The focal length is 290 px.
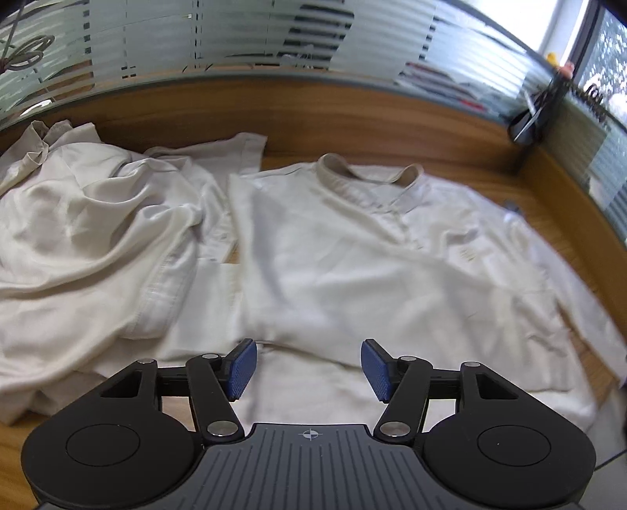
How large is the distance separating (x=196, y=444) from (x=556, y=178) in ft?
2.80

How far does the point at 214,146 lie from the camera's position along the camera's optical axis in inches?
16.25

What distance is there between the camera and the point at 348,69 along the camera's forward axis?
387mm

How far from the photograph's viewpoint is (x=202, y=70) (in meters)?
0.33

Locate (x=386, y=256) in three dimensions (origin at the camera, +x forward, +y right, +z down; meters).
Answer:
(0.356, 0.091, -0.018)

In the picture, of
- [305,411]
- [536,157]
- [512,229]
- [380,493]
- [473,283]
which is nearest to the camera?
[380,493]

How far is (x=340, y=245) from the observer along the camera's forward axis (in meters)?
0.36

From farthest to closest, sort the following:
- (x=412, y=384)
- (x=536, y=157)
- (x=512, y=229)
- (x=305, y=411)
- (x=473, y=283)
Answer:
1. (x=536, y=157)
2. (x=512, y=229)
3. (x=473, y=283)
4. (x=305, y=411)
5. (x=412, y=384)

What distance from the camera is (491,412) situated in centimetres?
6.1

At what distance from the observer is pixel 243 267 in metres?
0.30

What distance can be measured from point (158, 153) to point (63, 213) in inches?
7.90

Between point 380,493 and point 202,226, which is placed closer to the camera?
point 380,493

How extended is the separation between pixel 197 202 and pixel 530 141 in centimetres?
78.1

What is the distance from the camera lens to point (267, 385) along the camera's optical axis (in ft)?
0.78

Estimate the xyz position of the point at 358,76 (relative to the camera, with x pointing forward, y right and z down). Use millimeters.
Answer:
(401, 75, -318)

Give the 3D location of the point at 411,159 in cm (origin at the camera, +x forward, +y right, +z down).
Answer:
(55.3, 20.3, -22.9)

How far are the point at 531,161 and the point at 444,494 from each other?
0.86 metres

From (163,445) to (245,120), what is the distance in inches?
18.00

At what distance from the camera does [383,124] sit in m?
0.48

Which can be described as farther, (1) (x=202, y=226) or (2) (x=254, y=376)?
(1) (x=202, y=226)

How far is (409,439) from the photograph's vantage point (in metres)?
0.06

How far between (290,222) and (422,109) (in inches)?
13.93

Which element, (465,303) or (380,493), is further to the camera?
(465,303)
